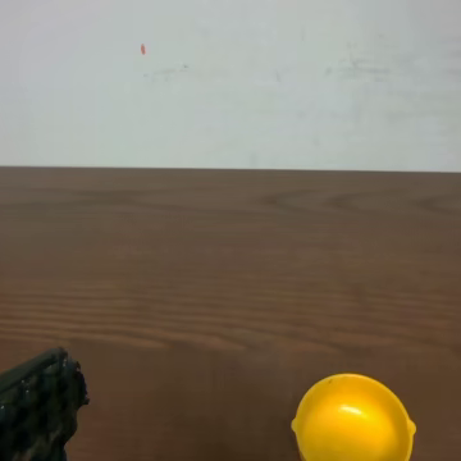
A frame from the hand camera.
> To get closer to the bright yellow measuring spoon near x=351, y=427, which way should the gripper slide sideways in the camera's view, left or right?
right
> Does the bright yellow measuring spoon near x=351, y=427 lie within pixel columns width / 2 to width?
yes
